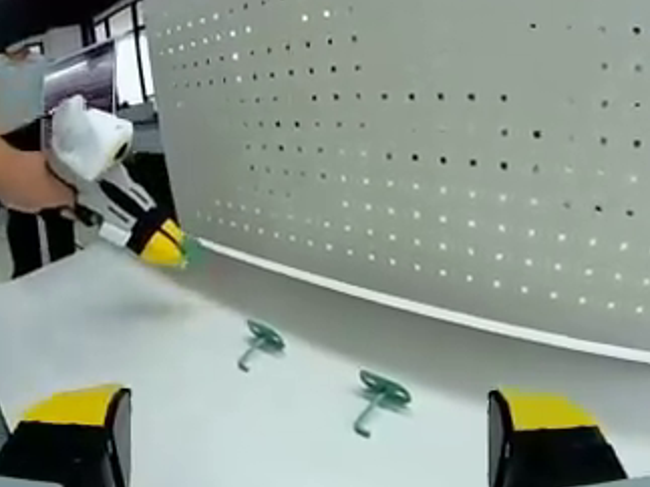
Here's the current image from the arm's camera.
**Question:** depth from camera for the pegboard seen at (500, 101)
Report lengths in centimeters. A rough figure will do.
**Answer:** The depth is 28 centimeters.

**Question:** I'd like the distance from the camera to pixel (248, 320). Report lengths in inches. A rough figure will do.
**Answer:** Maybe 15 inches.

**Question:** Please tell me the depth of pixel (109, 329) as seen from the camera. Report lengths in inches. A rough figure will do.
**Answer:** I'd say 16 inches.

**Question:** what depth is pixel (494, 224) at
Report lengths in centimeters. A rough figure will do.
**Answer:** Pixel (494, 224) sits about 33 centimeters away.

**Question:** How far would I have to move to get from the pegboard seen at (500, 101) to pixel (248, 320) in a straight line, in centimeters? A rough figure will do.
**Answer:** I get 29 centimeters.

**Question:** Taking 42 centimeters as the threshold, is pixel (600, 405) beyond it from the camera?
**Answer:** no

